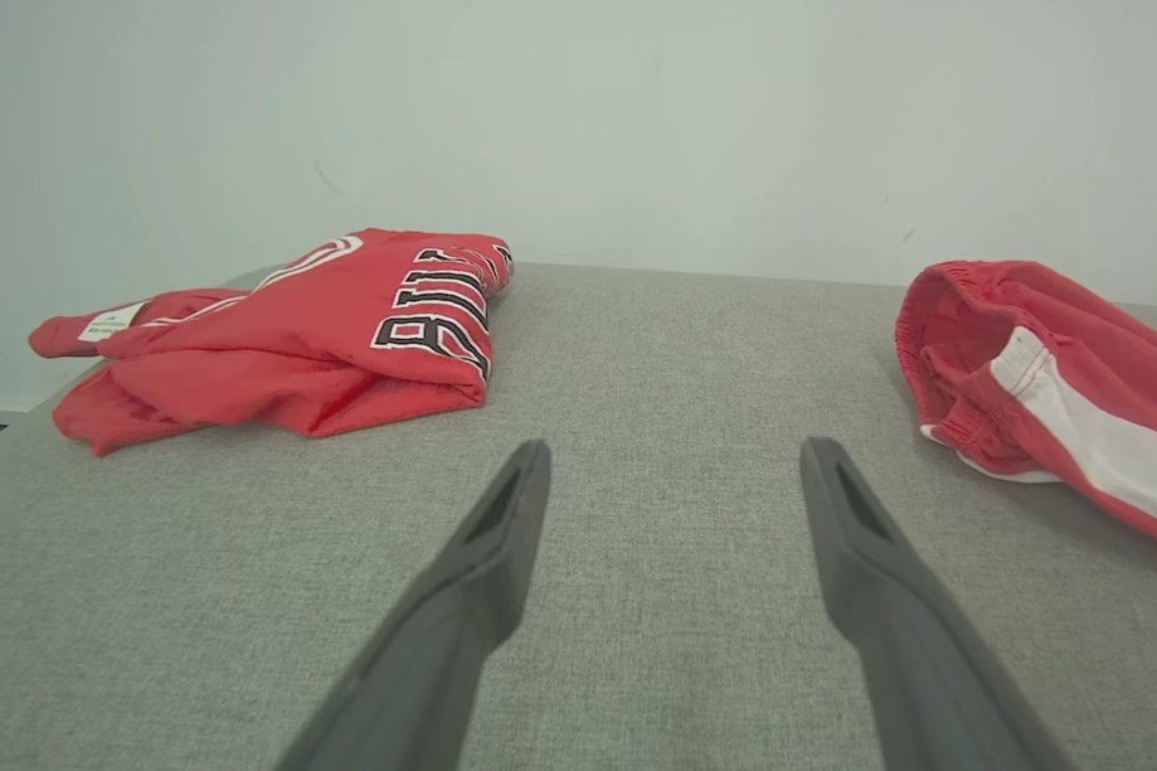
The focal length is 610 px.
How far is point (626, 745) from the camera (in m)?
0.180
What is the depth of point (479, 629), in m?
0.079
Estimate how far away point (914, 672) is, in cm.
7.0
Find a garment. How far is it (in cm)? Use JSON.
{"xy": [340, 350], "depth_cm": 28.8}
